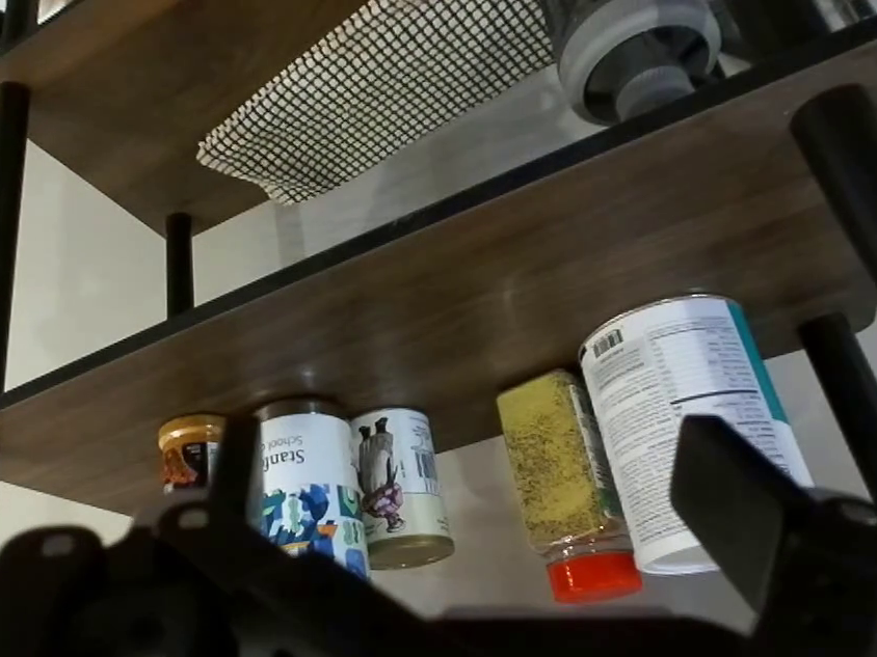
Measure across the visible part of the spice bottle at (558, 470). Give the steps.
Real size ≈ 14.9 cm
Endpoints: (532, 379), (596, 601)
Size in pixels = √((596 − 532)² + (601 − 379)²) = 231 px
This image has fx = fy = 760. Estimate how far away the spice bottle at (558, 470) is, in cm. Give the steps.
Distance = focal length × real size / size in pixels = 760 × 14.9 / 231 = 49.0 cm
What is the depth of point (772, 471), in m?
0.130
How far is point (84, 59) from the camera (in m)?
0.697
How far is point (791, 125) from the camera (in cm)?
32.7
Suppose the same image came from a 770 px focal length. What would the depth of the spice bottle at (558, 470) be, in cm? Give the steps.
Distance = focal length × real size / size in pixels = 770 × 14.9 / 231 = 49.7 cm
